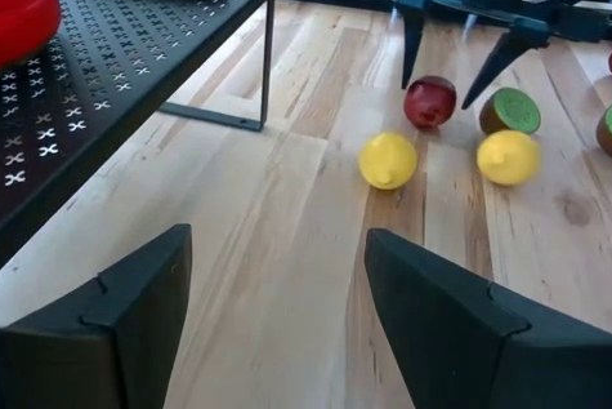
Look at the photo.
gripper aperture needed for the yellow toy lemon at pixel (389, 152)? 4.4 centimetres wide.
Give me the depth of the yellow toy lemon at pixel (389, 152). About 31.7 centimetres.
